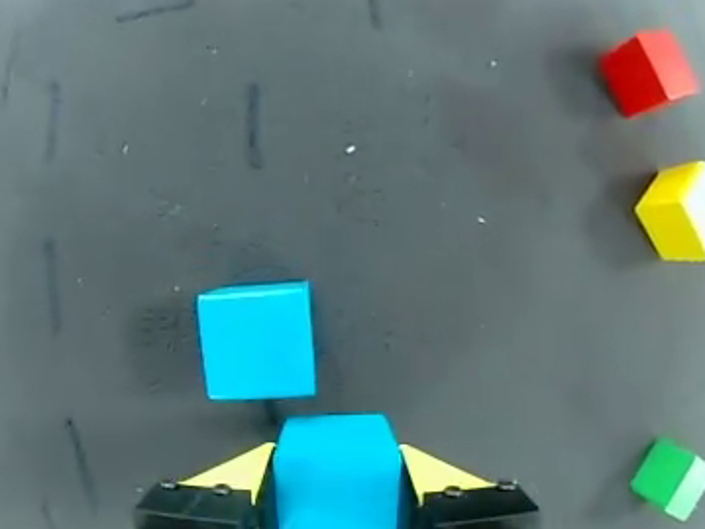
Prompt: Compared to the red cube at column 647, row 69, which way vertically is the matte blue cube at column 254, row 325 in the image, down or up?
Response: down

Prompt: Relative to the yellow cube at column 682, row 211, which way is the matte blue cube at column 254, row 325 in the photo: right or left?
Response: left

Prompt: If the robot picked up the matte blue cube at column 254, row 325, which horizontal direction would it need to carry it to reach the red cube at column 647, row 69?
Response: right

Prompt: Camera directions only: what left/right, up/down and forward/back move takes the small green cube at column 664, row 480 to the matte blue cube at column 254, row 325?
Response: 18 cm to the left, 8 cm up and 3 cm back

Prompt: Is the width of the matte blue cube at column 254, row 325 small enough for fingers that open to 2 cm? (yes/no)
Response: no

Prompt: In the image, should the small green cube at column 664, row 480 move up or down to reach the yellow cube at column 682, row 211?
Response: up

